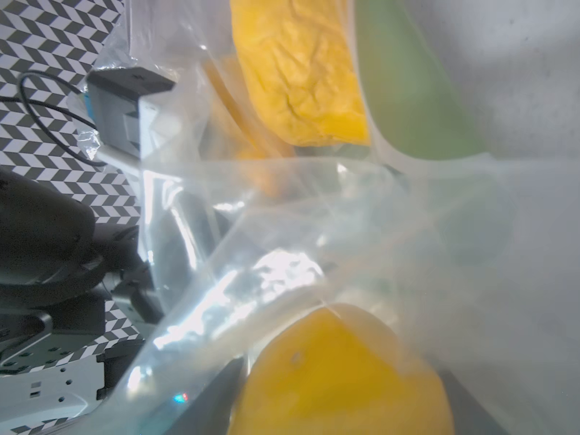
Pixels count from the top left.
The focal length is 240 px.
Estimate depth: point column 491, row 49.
71 millimetres

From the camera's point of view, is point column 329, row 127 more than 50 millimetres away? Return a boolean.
True

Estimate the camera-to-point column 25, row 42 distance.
547 millimetres

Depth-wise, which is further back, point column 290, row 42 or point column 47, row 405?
Point column 47, row 405

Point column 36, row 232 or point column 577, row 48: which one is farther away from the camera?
Point column 36, row 232

